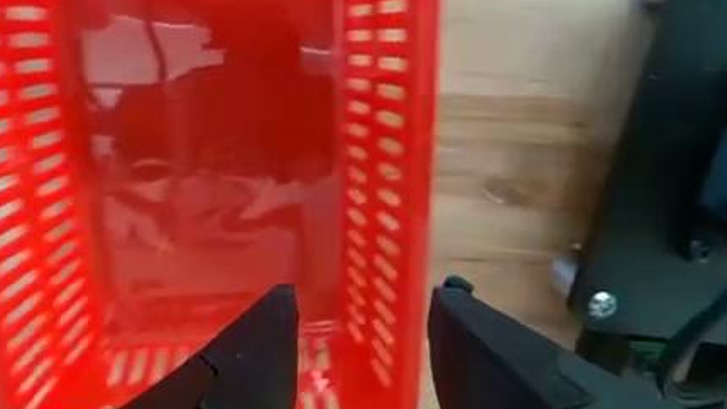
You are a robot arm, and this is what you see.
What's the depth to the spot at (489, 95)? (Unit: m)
0.207 m
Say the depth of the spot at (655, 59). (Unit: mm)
186 mm
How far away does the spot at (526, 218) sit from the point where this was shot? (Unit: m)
0.225 m
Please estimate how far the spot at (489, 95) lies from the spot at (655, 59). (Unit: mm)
53 mm
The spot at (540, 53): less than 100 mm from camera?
no
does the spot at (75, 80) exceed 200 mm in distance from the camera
no
